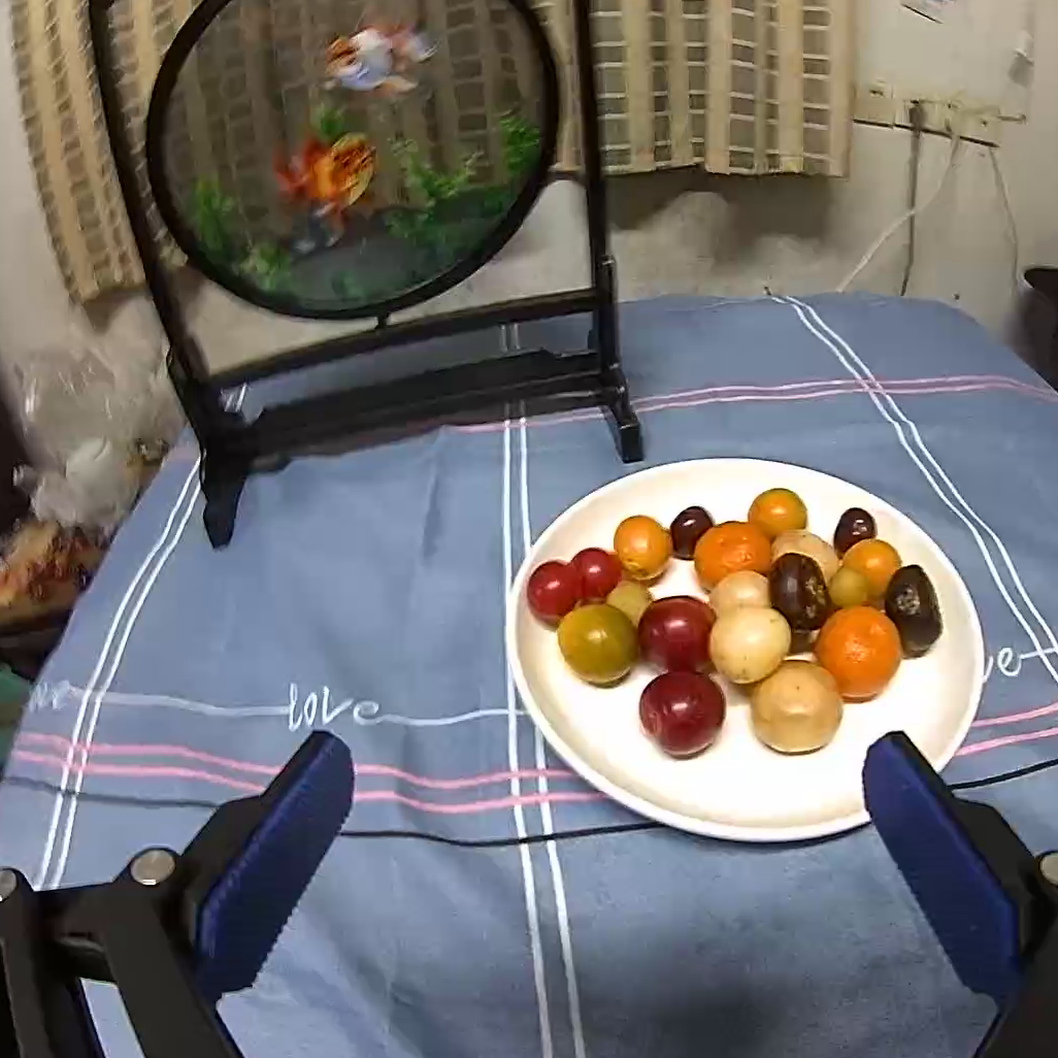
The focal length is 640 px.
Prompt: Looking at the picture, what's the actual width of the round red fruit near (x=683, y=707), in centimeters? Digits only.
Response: 3.8

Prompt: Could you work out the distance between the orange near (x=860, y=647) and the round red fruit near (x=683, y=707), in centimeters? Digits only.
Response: 9.4

